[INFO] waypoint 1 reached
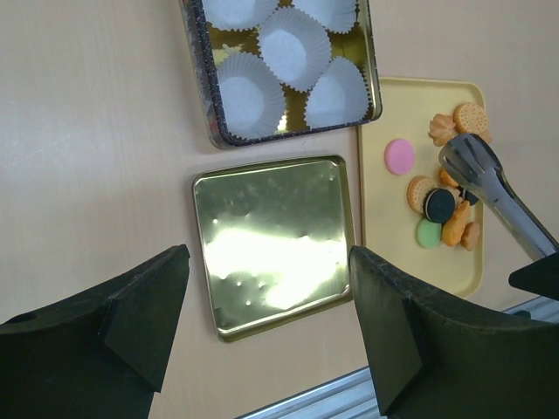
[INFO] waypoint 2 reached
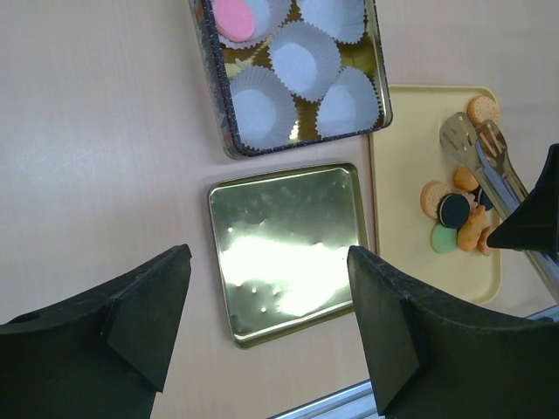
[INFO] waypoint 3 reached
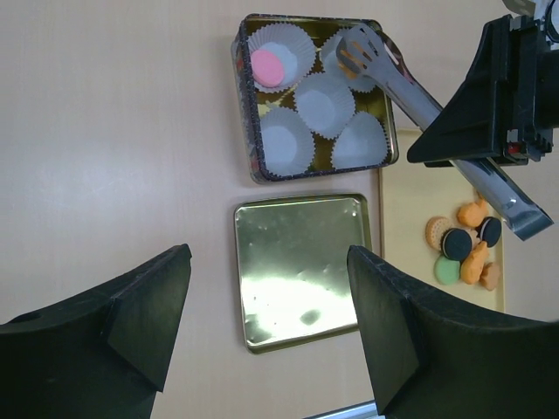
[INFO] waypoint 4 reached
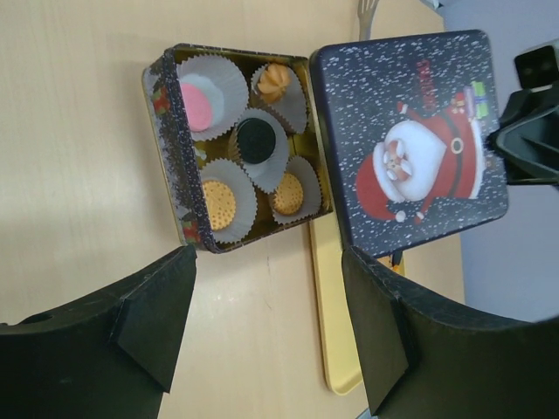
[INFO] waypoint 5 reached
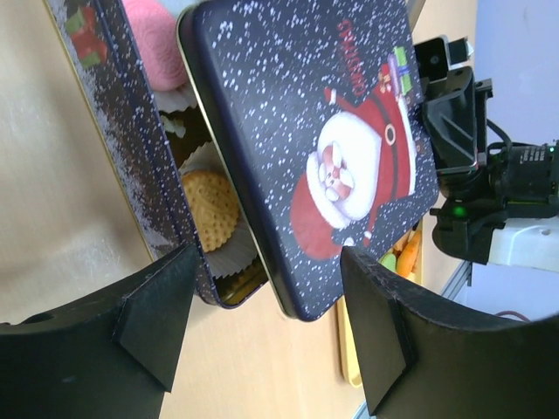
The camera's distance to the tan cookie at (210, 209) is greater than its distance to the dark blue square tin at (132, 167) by 4.2cm.
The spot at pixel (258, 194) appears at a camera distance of 15.8cm.
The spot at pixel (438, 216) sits 39.5cm from the camera.
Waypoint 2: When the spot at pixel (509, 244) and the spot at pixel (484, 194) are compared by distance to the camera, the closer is the spot at pixel (509, 244).
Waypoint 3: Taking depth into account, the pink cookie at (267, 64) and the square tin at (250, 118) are 7.4cm apart.
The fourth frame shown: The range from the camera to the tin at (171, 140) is 27.9cm.
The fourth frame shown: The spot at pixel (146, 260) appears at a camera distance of 29.0cm.
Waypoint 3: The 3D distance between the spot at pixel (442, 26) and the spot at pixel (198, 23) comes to 35.3cm.
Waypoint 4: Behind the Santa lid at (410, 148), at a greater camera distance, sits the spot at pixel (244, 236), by 4.6cm.
